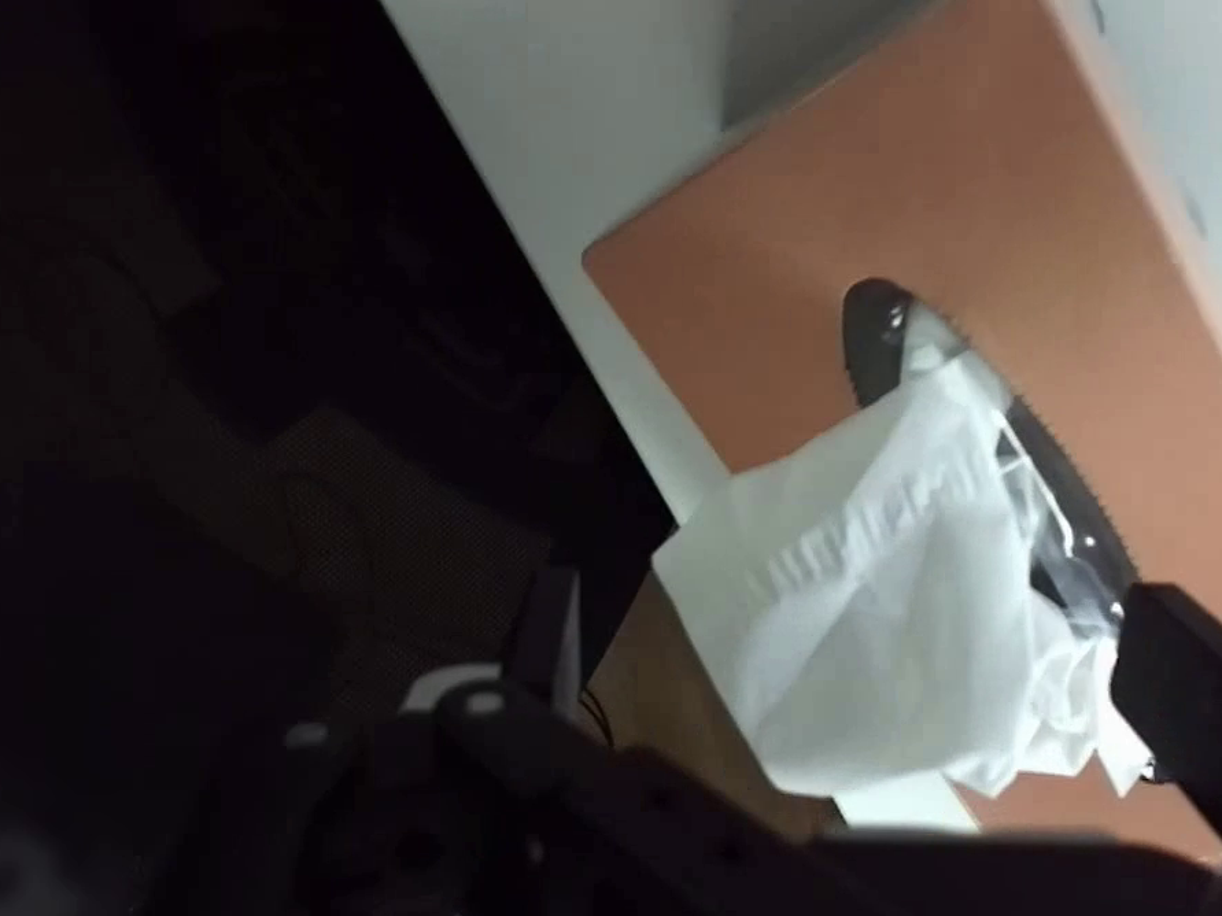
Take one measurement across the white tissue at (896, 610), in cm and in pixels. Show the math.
Physical span ≈ 6.6 cm
Endpoints: (717, 687), (1028, 554)
Span in pixels = √((1028 - 717)² + (687 - 554)²) = 338 px
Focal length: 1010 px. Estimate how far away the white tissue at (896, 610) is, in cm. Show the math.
Depth = focal length × physical span / span in pixels = 1010 × 6.6 / 338 = 19.7 cm
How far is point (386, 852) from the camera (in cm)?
11.1
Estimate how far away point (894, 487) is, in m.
0.19
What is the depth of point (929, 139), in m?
0.20
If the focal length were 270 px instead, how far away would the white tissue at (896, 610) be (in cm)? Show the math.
Depth = focal length × physical span / span in pixels = 270 × 6.6 / 338 = 5.3 cm
